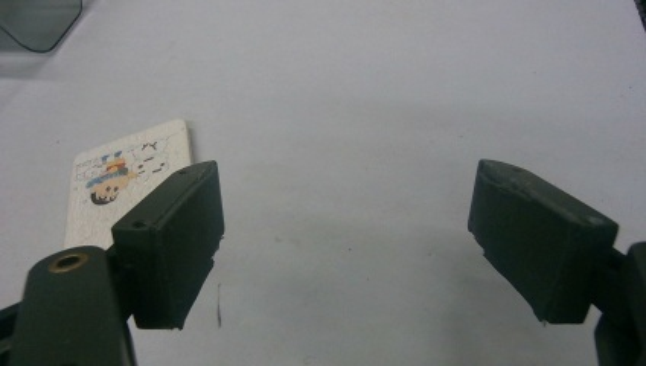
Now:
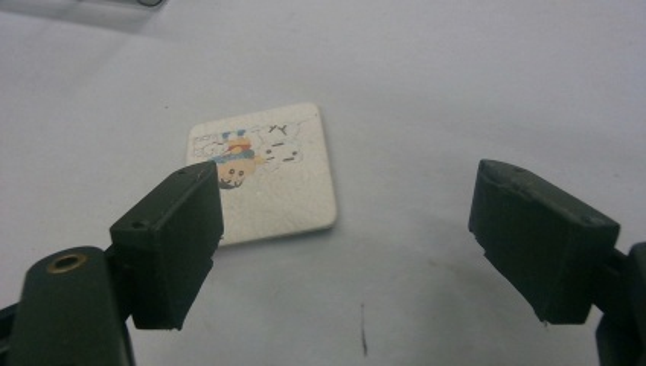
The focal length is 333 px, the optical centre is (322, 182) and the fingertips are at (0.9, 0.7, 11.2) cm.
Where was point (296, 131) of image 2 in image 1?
[164, 146]
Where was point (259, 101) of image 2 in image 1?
[139, 124]
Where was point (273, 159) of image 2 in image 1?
[144, 172]
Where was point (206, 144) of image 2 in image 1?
[87, 168]
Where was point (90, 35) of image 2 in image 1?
out of view
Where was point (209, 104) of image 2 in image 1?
[95, 133]
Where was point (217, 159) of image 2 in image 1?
[97, 180]
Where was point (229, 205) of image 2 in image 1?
[105, 217]
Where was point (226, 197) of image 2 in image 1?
[103, 211]
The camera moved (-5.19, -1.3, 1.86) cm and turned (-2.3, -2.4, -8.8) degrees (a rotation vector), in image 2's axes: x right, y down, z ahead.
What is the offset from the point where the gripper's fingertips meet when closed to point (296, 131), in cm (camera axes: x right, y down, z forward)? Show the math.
In image 1: (164, 146)
Lens distortion: small
Without the rotation = (164, 146) rotated by (2.3, 2.4, 8.8) degrees = (188, 111)
Shift in x = 188 − 296 = -108 px
Pixels from centre = 188 − 322 = -134 px
Depth = (focal length × move right − pixels from centre × move ahead) ÷ shift = (333 × (-5.19) − (-134) × 1.86) ÷ (-108) = (-1728.27 − (-249.24)) ÷ (-108) = -1479.03 ÷ (-108) = 13.7 cm
Right of the camera = (x − centre x) × depth ÷ focal length = (296 − 322) × 13.7 ÷ 333 = -1.1 cm
Down from the camera = (y − centre y) × depth ÷ focal length = (131 − 182) × 13.7 ÷ 333 = -2.1 cm
From the fingertips = (right, down, depth) − fingertips = (-1.1, -2.1, 13.7) − (0.9, 0.7, 11.2) = (-2.0, -2.8, 2.5) cm
Would the fingertips close on that exact spot? no
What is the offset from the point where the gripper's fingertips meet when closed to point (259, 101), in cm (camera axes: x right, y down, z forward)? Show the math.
In image 1: (139, 124)
Lens distortion: small
Without the rotation = (139, 124) rotated by (2.3, 2.4, 8.8) degrees = (167, 86)
Shift in x = 167 − 259 = -92 px
Pixels from centre = 167 − 322 = -155 px
Depth = (focal length × move right − pixels from centre × move ahead) ÷ shift = (333 × (-5.19) − (-155) × 1.86) ÷ (-92) = (-1728.27 − (-288.3)) ÷ (-92) = -1439.97 ÷ (-92) = 15.7 cm
Right of the camera = (x − centre x) × depth ÷ focal length = (259 − 322) × 15.7 ÷ 333 = -3.0 cm
Down from the camera = (y − centre y) × depth ÷ focal length = (101 − 182) × 15.7 ÷ 333 = -3.8 cm
From the fingertips = (right, down, depth) − fingertips = (-3.0, -3.8, 15.7) − (0.9, 0.7, 11.2) = (-3.9, -4.5, 4.5) cm
Would the fingertips close on that exact spot? no
